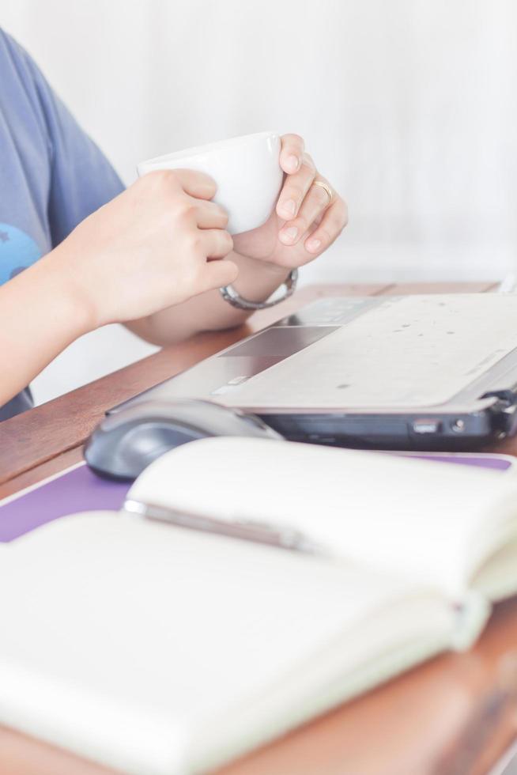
The white ceramic cup at (235, 175) and the silver pen at (225, 527) sit about 14 inches from each other.
The spot at (297, 621) and the computer mouse at (162, 432) sit about 9 inches from each other.
Comparing the silver pen at (225, 527) with the white ceramic cup at (235, 175), the object at greater depth is the white ceramic cup.
Comparing the spot at (464, 610) and the spot at (322, 418), the more distant object is the spot at (322, 418).
Between the computer mouse at (162, 432) and the spot at (439, 553), the one that comes first in depth is the spot at (439, 553).
